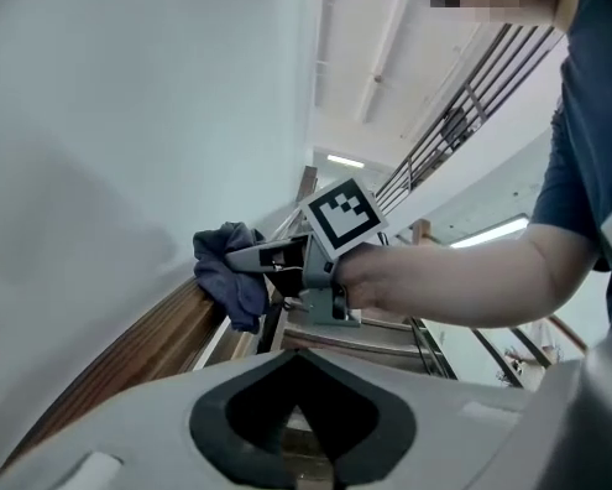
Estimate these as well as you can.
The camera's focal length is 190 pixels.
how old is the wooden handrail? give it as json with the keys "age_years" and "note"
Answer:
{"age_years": null, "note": "can't tell its age from a photo"}
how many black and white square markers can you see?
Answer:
just one
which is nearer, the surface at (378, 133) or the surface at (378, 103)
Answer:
The surface at (378, 103) is closer.
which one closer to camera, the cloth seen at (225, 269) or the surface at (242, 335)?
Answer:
The cloth seen at (225, 269), by the look of it.
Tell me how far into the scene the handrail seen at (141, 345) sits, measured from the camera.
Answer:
0.3 ft or so.
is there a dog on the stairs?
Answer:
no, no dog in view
